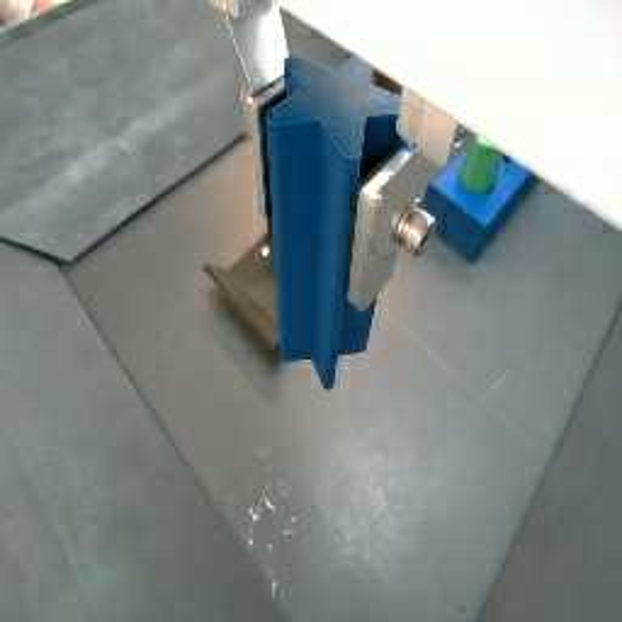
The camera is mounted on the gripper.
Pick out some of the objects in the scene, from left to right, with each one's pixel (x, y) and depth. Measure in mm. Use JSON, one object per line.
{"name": "blue block", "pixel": [331, 127], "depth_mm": 112}
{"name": "blue block", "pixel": [467, 222], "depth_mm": 456}
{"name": "green peg", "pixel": [479, 166], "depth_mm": 444}

